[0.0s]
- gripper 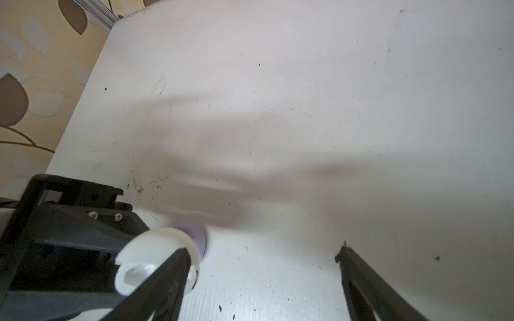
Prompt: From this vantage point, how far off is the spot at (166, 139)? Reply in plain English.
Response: The distance between the lens and the spot at (166, 139) is 29cm.

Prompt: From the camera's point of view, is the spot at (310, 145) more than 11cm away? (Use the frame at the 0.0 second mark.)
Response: yes

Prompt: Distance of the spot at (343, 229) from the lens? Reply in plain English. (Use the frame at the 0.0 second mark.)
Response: From the lens, the spot at (343, 229) is about 16cm away.

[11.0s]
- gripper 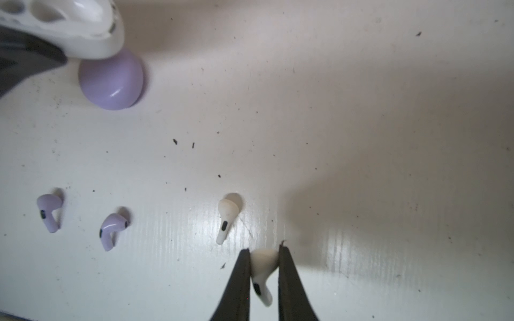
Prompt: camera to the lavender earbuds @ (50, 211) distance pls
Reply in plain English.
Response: Measured from the camera, the lavender earbuds @ (50, 211) are 15cm away.

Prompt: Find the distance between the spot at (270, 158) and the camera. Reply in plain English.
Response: The spot at (270, 158) lies at roughly 13cm from the camera.

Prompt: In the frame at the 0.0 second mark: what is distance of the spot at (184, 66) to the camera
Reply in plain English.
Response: From the lens, the spot at (184, 66) is about 33cm away.

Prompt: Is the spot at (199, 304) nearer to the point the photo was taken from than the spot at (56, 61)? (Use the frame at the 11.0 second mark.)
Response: no

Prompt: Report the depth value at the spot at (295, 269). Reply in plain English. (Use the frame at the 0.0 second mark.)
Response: The spot at (295, 269) appears at a camera distance of 16cm.

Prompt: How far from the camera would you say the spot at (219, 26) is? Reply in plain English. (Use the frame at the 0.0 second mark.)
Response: From the look of it, the spot at (219, 26) is 33cm from the camera.

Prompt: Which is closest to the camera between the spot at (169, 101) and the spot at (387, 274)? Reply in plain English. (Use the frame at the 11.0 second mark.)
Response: Comparing the spot at (169, 101) with the spot at (387, 274), the nearer to the camera is the spot at (387, 274).

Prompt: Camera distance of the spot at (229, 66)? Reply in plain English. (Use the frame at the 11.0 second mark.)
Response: From the look of it, the spot at (229, 66) is 14cm from the camera.

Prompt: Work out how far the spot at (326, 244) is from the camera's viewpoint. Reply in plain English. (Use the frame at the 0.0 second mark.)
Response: The spot at (326, 244) has a depth from the camera of 16cm.

